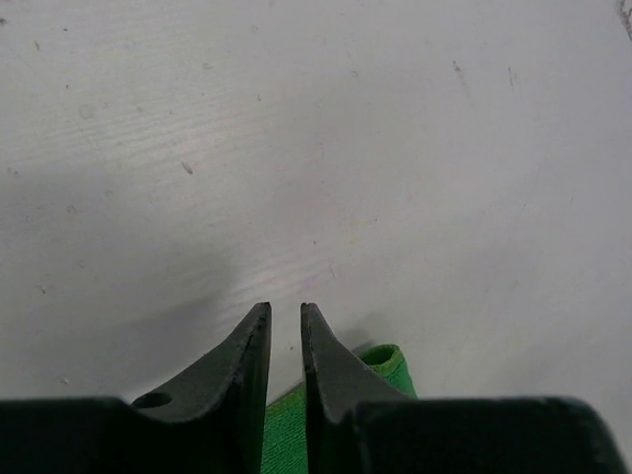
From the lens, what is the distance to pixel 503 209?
0.253 meters

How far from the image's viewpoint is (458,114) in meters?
0.230

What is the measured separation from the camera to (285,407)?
19.0cm

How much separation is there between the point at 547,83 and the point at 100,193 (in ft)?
0.850

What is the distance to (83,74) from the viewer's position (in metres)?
0.146

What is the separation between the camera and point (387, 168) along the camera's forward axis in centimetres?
21.1

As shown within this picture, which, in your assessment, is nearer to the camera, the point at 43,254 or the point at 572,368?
the point at 43,254

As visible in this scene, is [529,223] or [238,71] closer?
[238,71]

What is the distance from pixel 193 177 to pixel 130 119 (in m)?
0.030

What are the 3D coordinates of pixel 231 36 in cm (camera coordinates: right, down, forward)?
(-3.4, -8.0, 16.9)

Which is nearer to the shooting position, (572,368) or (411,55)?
(411,55)

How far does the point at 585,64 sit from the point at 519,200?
10.8 centimetres

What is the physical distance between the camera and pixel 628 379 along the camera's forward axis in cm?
34.1

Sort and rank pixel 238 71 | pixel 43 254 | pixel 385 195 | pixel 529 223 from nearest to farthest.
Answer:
pixel 43 254 → pixel 238 71 → pixel 385 195 → pixel 529 223

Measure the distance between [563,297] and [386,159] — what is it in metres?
0.174

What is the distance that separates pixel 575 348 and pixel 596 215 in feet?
0.313

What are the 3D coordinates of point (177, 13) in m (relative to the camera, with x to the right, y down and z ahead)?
(-0.052, -0.084, 0.159)

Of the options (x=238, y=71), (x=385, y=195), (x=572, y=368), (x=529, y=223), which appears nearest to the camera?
(x=238, y=71)

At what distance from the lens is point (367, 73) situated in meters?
0.201

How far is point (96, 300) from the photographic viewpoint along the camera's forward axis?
0.506 feet

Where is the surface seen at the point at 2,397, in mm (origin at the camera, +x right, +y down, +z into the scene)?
(-107, 55, 143)

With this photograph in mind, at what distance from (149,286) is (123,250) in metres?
0.017

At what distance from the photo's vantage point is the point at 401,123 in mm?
213
